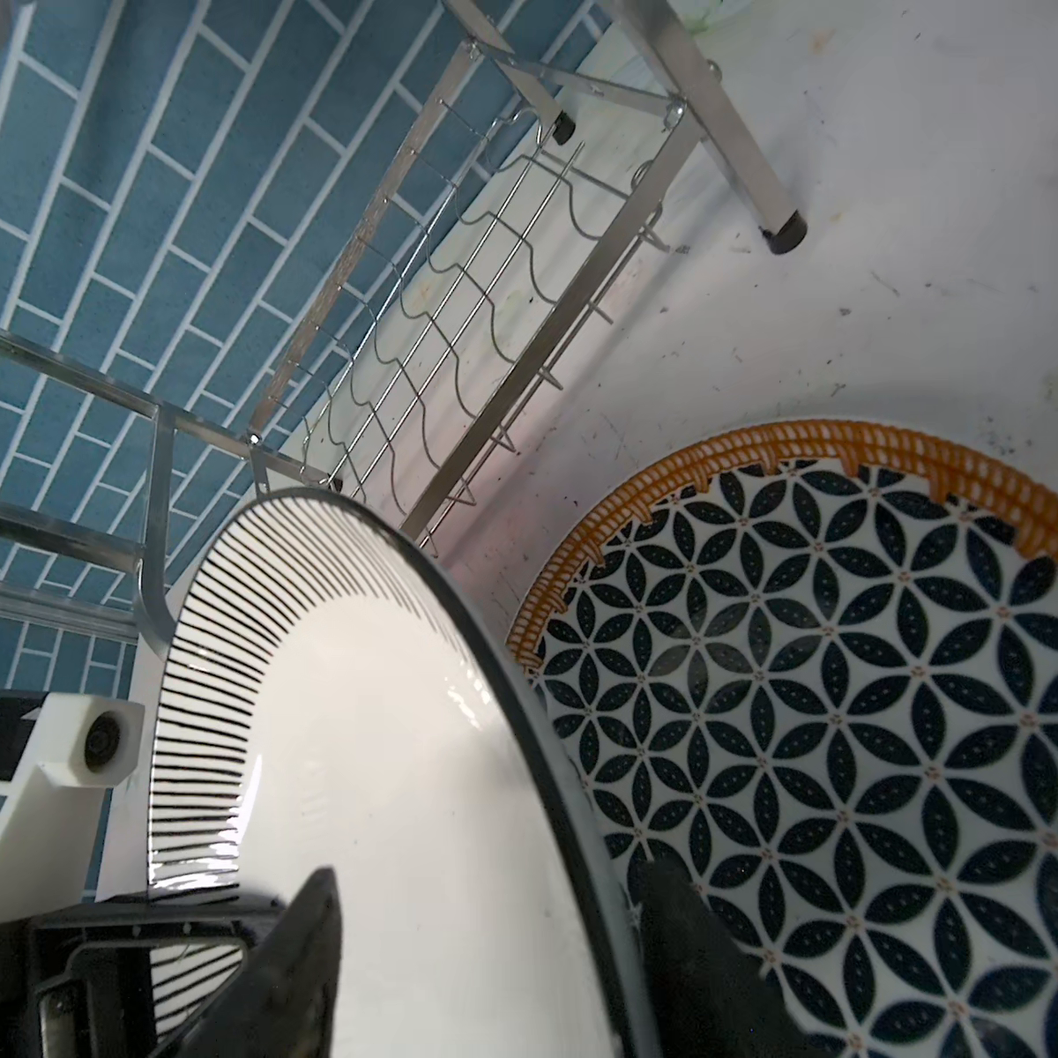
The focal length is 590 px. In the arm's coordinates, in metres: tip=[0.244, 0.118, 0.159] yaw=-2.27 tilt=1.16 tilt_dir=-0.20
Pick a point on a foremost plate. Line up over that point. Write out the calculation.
Foremost plate: at (866, 714)
Where the gripper would land: (819, 886)
Error right in the image ≈ 0.024 m
Error up in the image ≈ 0.043 m
Image right, in the arm's axes = (cos(yaw), sin(yaw)) = (cos(-2.27), sin(-2.27)) = (-0.644, -0.765)
Image up, in the arm's axes = (-sin(yaw), cos(yaw)) = (0.765, -0.644)
Move = error right × image right + error up × image up = 0.024 × (-0.644, -0.765) + 0.043 × (0.765, -0.644) = (0.017, -0.046) m
New position = tip + move = (0.244, 0.118) + (0.017, -0.046) = (0.261, 0.072) m
Length of the move = √(0.017² + (-0.046)²) = 0.049 m
Lined up already (within 0.02 m)? 0.049 ≥ 0.02, so no
